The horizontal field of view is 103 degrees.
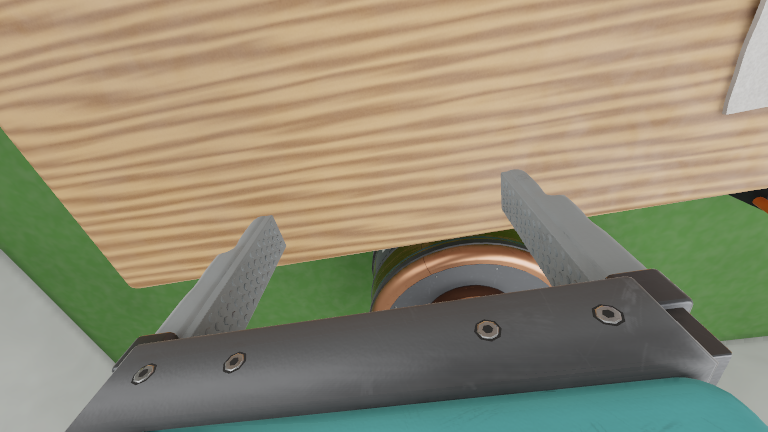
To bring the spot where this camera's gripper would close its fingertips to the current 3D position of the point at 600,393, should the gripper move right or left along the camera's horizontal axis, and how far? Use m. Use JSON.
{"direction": "right", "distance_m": 0.030}

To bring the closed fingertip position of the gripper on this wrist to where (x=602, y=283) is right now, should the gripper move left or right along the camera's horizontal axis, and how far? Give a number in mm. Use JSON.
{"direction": "right", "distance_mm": 42}

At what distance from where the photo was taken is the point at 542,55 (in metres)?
0.275

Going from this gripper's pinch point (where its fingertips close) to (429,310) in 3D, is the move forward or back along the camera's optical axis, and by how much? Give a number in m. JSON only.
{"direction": "back", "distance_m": 0.089}

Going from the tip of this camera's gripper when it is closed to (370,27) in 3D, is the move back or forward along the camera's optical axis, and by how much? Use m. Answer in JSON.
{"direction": "forward", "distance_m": 0.115}

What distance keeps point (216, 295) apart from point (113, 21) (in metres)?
0.311

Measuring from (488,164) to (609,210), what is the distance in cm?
15.6

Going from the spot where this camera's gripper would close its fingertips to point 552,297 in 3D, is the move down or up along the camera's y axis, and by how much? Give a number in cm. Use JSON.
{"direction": "down", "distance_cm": 1.8}

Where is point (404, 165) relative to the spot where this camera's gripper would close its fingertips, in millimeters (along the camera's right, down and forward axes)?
(21, -52, 176)

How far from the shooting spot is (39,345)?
55.17 inches

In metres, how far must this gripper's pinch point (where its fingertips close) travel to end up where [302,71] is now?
0.202

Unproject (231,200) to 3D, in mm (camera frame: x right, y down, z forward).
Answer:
(-175, -18, 354)

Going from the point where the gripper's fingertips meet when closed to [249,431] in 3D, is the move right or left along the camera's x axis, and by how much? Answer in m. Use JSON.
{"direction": "left", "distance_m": 0.022}

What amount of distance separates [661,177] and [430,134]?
10.00 inches

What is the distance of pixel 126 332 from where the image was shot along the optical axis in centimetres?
158.1

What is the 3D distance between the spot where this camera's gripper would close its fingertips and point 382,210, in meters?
0.204

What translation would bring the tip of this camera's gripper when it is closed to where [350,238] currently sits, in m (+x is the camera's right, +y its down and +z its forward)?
(-0.042, 0.030, 0.224)

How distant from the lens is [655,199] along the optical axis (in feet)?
1.126

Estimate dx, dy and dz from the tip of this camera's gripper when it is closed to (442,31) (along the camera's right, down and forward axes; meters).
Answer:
(0.050, -0.158, 0.115)

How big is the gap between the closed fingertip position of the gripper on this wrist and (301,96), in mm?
199
